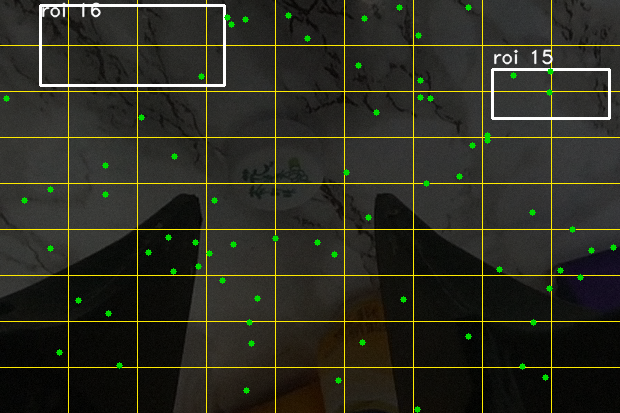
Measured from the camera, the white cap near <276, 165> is 16.3 centimetres away.
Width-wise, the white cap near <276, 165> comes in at 2.8 centimetres.
